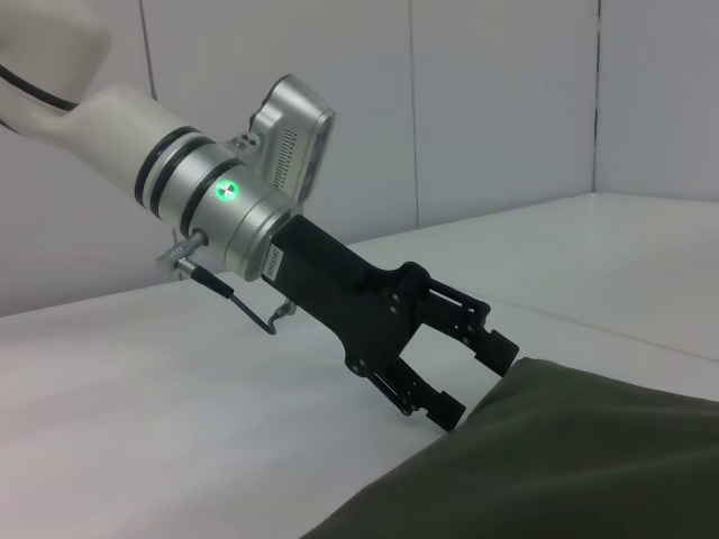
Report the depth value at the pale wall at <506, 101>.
110.3 cm
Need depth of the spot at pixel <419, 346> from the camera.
56.3 cm
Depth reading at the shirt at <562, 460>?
36.6 cm
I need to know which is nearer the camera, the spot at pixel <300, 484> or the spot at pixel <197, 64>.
the spot at pixel <300, 484>
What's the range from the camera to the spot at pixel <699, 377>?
47.5 cm
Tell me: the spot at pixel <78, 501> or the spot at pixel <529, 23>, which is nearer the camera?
the spot at pixel <78, 501>
